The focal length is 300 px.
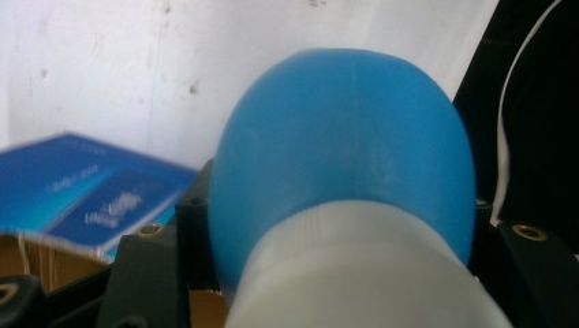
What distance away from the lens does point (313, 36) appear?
0.928ft

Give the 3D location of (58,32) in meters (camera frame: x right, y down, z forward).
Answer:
(-0.229, -0.131, 0.290)

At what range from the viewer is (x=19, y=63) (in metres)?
0.303

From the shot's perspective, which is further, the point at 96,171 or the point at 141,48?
the point at 141,48

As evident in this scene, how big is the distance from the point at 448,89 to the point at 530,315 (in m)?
0.278

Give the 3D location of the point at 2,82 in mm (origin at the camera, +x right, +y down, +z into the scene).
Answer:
(-303, -86, 311)

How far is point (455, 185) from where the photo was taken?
0.268ft

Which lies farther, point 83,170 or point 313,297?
point 83,170

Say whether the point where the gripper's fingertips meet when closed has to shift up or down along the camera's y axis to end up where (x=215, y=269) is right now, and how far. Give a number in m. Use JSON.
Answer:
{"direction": "down", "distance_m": 0.025}

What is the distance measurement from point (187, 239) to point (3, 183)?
21.8 cm

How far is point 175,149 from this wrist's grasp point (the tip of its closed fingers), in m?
0.255

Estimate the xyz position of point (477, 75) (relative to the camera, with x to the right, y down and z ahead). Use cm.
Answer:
(22.3, -10.5, 35.1)

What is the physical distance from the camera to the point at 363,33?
0.920ft

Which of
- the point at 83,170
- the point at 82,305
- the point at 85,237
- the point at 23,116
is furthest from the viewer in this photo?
the point at 23,116

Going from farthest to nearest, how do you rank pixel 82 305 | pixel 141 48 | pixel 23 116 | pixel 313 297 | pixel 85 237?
pixel 23 116
pixel 141 48
pixel 85 237
pixel 82 305
pixel 313 297

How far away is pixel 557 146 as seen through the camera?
33.8cm

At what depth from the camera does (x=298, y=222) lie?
69 millimetres

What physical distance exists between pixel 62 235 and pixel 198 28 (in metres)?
0.210

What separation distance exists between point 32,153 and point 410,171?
1.054 feet

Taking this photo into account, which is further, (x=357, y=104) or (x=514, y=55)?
(x=514, y=55)

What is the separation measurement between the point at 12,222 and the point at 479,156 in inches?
18.18

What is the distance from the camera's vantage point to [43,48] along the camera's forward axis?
0.973ft

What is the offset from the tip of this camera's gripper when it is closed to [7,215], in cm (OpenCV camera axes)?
(-19.1, 2.5, 7.6)

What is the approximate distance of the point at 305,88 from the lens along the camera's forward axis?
3.30 inches

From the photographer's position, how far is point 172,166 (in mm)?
327

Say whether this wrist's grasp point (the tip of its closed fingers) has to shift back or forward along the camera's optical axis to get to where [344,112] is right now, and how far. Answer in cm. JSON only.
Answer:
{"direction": "back", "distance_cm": 3.4}

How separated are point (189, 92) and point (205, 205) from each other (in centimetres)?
24.5
